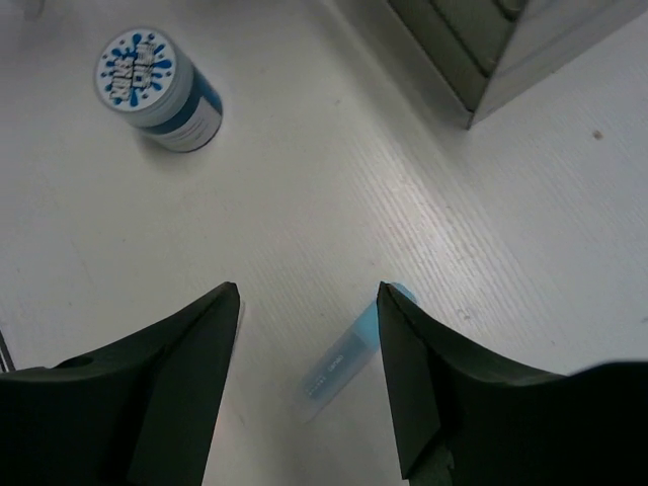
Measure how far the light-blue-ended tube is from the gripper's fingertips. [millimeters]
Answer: 140
